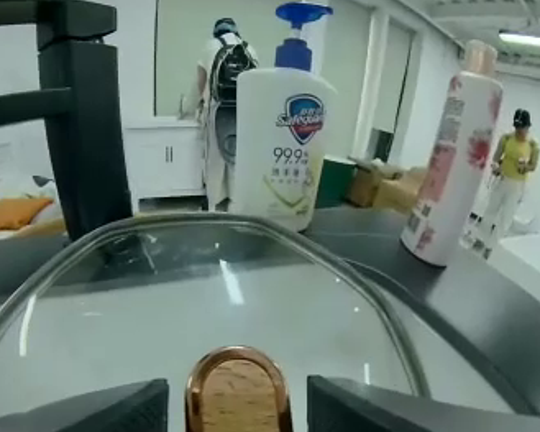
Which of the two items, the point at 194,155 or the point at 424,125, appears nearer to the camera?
the point at 194,155

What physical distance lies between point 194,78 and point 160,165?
109.3cm

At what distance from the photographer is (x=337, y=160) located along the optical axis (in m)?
2.820

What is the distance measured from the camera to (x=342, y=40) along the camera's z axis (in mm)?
2851

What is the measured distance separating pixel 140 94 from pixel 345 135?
2593 mm

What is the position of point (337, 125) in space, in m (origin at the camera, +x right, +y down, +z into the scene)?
(0.904, -1.215, 3.298)

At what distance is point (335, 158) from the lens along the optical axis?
115.75 inches

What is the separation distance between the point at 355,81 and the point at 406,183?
1.597 meters

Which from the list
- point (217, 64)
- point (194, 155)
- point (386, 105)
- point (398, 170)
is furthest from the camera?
point (386, 105)

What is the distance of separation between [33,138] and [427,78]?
5.017m

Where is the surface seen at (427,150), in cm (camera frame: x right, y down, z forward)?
(264.3, -115.8, 392.4)

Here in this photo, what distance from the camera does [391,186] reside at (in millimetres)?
2435

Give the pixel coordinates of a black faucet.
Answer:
[84, 112]

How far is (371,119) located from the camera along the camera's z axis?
134.58 inches

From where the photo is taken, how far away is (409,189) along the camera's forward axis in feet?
7.602

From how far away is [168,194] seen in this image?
212.6cm

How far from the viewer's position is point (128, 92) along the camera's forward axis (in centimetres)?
211.2

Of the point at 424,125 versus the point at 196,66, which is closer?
the point at 196,66
